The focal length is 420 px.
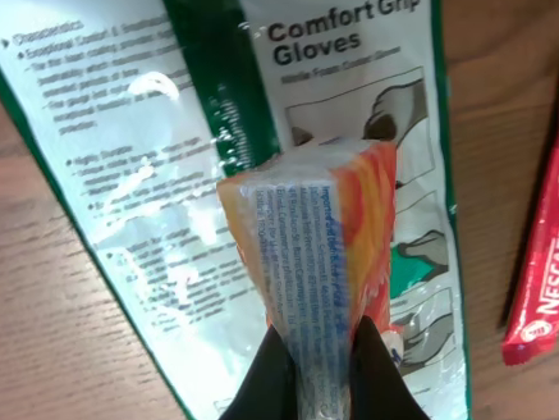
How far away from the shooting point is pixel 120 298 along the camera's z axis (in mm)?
166

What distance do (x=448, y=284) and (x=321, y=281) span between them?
0.133 metres

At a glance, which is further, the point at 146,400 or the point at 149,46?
the point at 146,400

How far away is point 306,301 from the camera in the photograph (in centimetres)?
7.3

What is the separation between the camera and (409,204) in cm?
16.4

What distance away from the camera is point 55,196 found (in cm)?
14.4

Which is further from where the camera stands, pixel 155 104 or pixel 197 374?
pixel 197 374

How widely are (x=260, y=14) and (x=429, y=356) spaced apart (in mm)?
161

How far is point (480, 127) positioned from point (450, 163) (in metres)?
0.018

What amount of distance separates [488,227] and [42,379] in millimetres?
199

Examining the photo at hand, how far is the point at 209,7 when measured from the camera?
124mm

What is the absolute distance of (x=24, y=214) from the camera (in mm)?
146

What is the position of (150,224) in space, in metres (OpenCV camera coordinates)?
(-0.045, 0.005, 0.152)

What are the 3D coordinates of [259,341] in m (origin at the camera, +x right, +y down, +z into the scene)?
(-0.008, 0.057, 0.182)

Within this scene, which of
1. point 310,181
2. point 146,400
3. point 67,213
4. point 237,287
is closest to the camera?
point 310,181

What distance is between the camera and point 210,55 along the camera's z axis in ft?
0.427

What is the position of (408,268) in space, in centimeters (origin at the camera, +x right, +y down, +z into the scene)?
(5.5, 2.5, 17.3)

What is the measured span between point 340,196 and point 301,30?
8.3 cm

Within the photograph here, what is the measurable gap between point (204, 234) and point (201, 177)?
0.075 ft

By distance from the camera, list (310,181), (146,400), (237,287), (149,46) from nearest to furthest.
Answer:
(310,181) → (149,46) → (237,287) → (146,400)

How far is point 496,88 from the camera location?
0.149 meters

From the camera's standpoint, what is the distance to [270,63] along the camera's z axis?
0.134 meters

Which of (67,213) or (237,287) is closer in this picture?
(67,213)
